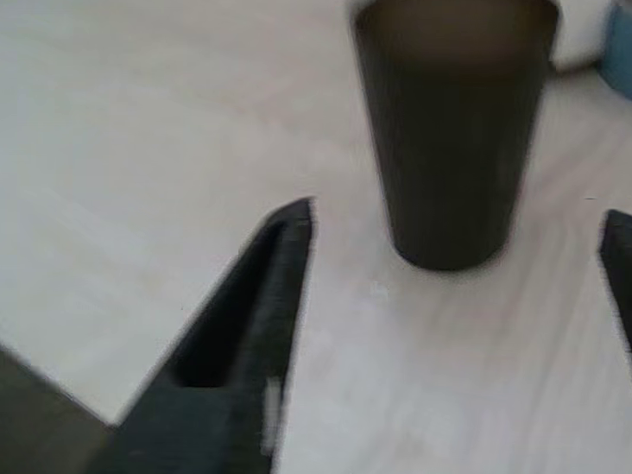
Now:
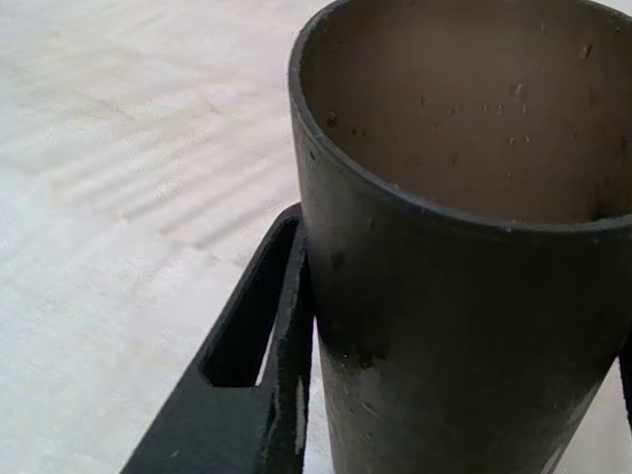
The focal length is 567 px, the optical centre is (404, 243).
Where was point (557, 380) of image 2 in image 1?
on the gripper
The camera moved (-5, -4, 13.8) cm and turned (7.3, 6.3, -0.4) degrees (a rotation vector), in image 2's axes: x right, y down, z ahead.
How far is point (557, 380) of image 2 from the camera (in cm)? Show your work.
Match in image 1: it moves with the camera, so can't triangulate
Estimated depth ≈ 9.7 cm
